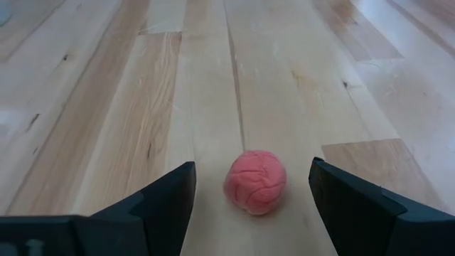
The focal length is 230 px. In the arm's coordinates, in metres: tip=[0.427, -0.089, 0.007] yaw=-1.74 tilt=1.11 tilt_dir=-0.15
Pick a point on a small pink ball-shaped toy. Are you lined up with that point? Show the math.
Small pink ball-shaped toy: at (256, 181)
Where the gripper would land if lowered straight down: (251, 170)
Offset right in the image ≈ 0.001 m
Offset up in the image ≈ -0.010 m
Image right, in the arm's axes = (cos(yaw), sin(yaw)) = (cos(-1.74), sin(-1.74)) = (-0.168, -0.986)
Image up, in the arm's axes = (-sin(yaw), cos(yaw)) = (0.986, -0.168)
Move = offset right · image right + offset up · image up = 0.001 · (-0.168, -0.986) + (-0.010) · (0.986, -0.168) = (-0.010, 0.001) m
New position = tip + move = (0.427, -0.089) + (-0.010, 0.001) = (0.417, -0.088) m
Length of the move = √((-0.010)² + 0.001²) = 0.010 m
Lined up (within 0.02 m)? 0.010 < 0.02, so yes
